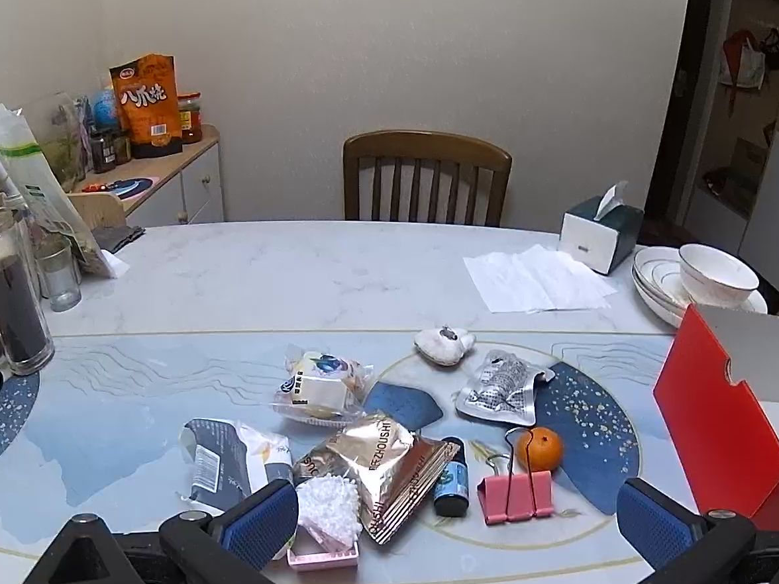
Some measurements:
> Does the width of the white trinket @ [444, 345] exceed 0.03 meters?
Yep.
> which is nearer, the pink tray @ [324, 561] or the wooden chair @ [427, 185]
The pink tray.
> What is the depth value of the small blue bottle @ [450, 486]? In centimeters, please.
34.1 centimeters.
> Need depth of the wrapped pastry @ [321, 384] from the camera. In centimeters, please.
37.7 centimeters.
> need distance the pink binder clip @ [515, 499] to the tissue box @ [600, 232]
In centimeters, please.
45.9 centimeters.
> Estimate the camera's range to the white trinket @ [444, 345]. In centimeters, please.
47.6 centimeters.
